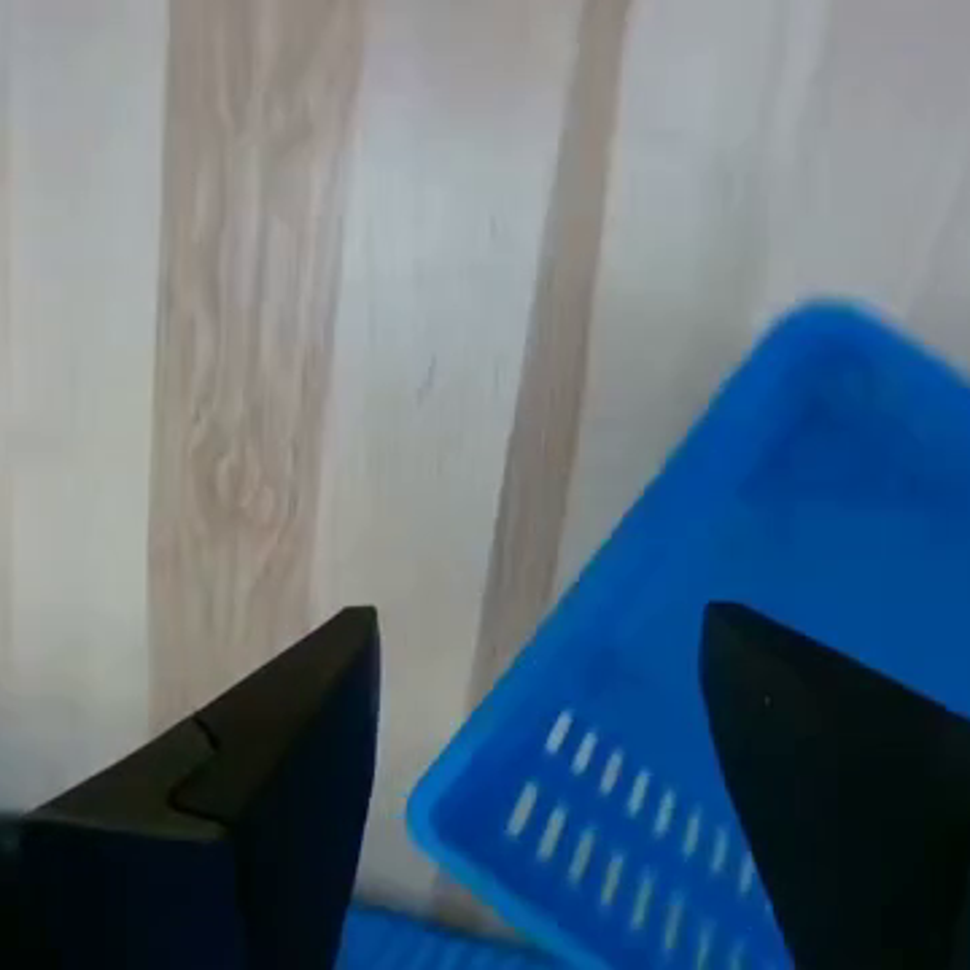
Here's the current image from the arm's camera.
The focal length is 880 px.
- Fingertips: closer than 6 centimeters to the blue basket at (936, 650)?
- No
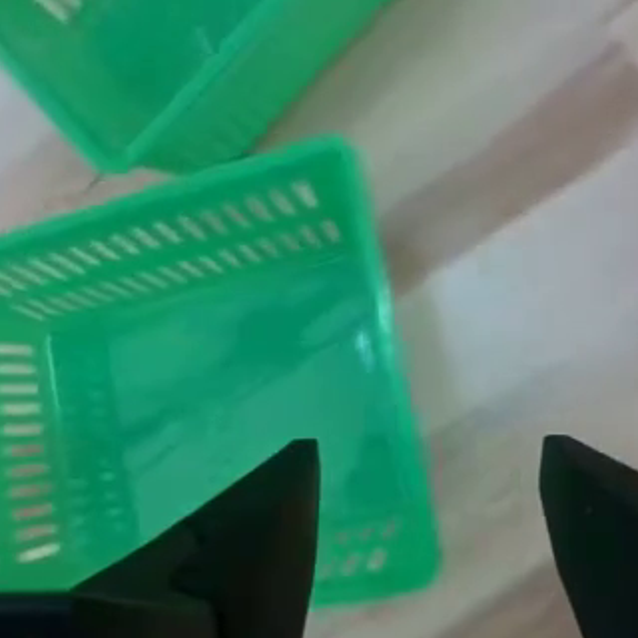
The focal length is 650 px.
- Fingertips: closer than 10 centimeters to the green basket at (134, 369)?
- No
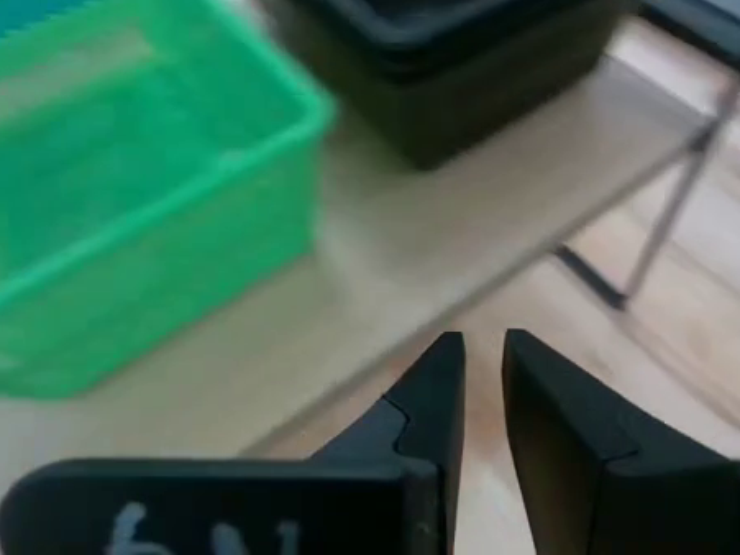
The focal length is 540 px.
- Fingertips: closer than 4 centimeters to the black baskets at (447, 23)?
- No
